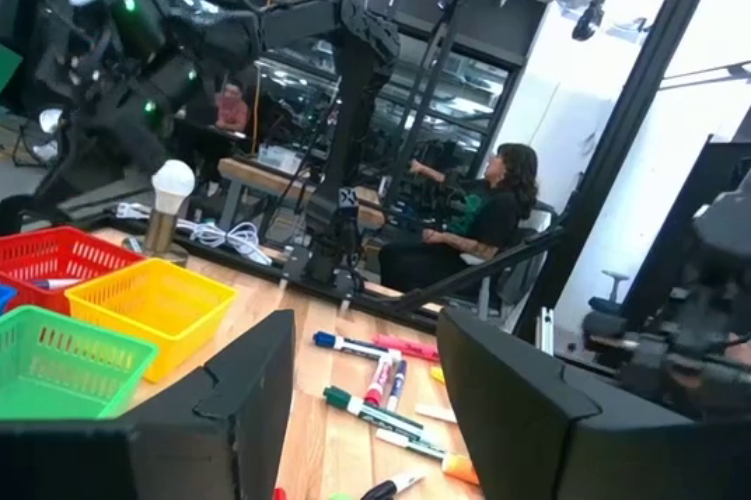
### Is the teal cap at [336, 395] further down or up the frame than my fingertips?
down

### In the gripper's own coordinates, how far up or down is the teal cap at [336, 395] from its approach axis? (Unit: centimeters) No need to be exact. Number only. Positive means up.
-24

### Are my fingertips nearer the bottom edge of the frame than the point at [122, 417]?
no

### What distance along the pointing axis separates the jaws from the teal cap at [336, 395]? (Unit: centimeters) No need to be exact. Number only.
29

